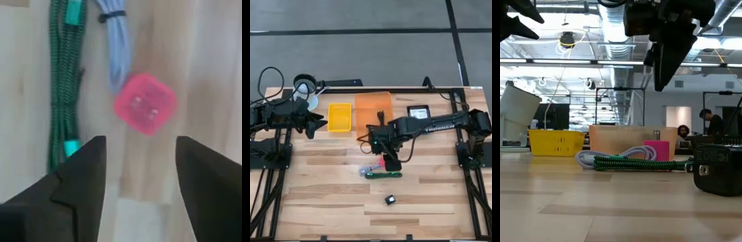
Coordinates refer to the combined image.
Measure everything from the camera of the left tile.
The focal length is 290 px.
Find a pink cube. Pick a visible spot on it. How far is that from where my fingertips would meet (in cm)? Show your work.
Where the fingertips would meet: at (143, 147), depth ≈ 10.9 cm
Pink cube: at (144, 102), depth ≈ 18.9 cm
Ahead = object depth − fingertip depth = 18.9 − 10.9 = 8.0 cm
Right of the fingertips ≈ 0.8 cm
Down from the fingertips ≈ -1.5 cm
Total distance = √(ahead² + right² + down²) = √(8.0² + 0.8² + (-1.5)²) = 8.2 cm
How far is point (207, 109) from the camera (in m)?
0.224
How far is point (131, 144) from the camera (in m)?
0.233
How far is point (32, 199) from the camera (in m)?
0.061
